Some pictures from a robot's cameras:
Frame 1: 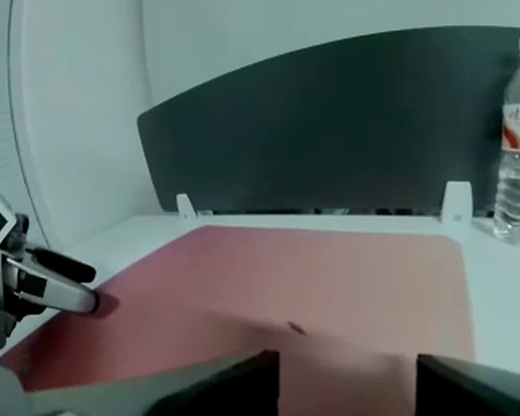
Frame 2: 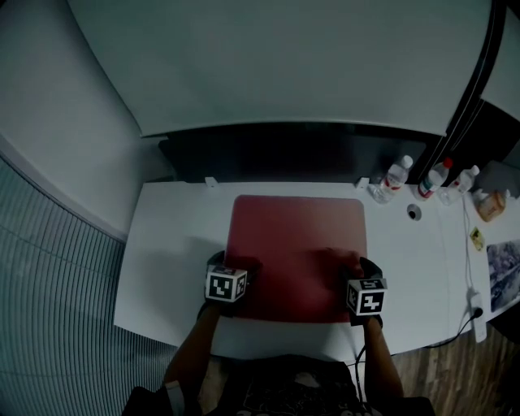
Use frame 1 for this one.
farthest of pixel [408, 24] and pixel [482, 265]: pixel [408, 24]
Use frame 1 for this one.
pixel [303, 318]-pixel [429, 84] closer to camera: pixel [303, 318]
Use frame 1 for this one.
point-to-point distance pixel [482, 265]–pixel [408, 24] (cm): 46.0
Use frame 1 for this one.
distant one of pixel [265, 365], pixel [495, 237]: pixel [495, 237]
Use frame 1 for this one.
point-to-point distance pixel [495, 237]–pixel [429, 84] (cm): 20.5
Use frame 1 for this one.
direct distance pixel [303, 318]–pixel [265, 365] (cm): 11.1
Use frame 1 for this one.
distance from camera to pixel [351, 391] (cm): 10.8
